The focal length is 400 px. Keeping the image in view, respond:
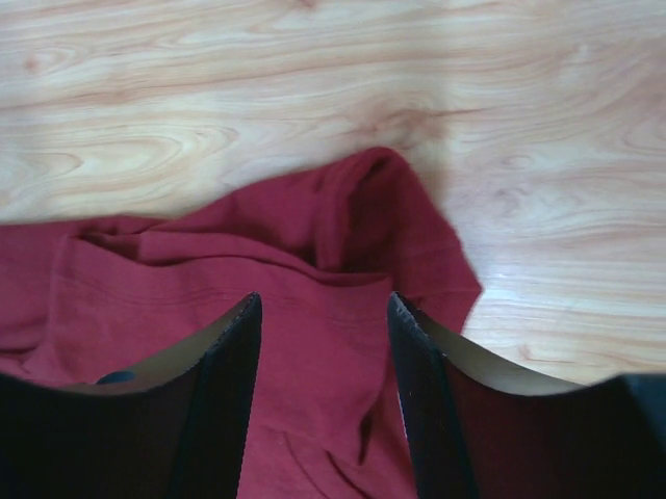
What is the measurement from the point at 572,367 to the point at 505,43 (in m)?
0.152

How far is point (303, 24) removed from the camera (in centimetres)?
17.7

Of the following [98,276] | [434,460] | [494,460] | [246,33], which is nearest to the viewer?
[494,460]

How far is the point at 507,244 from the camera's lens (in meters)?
0.184

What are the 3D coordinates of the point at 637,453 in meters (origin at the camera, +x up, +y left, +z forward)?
(-0.018, -0.027, 0.035)

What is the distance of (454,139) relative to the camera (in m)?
0.177

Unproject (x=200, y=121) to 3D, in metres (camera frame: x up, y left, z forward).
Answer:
(0.063, 0.063, 0.199)

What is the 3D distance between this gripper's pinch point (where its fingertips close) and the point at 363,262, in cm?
4.4

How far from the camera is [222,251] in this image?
0.193 m

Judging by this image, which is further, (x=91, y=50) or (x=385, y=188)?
(x=91, y=50)

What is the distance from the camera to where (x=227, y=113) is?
195mm

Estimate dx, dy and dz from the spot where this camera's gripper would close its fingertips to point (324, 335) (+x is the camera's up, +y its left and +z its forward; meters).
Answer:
(-0.022, 0.001, 0.045)

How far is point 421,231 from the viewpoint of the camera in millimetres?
178

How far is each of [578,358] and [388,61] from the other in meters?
0.164

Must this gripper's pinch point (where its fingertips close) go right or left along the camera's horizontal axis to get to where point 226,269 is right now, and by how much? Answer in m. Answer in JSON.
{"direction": "left", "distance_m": 0.048}

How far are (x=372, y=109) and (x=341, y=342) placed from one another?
0.356 feet

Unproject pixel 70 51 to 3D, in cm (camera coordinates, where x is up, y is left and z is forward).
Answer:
(10.0, 13.2, 20.3)

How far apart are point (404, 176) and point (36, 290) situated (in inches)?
8.95

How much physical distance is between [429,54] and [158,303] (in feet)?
0.569

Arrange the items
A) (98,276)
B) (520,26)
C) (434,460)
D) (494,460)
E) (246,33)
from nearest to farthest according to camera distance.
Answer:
(494,460), (434,460), (520,26), (246,33), (98,276)

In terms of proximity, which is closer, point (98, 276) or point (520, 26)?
point (520, 26)

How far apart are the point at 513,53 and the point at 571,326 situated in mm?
125

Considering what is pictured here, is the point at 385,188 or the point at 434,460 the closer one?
the point at 434,460

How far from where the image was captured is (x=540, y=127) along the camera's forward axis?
0.168 metres

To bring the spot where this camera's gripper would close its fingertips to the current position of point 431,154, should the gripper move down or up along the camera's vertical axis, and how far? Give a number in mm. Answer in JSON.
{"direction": "up", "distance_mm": 62}

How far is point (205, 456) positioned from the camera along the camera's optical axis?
0.263 ft

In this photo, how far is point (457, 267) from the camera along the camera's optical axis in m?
0.179
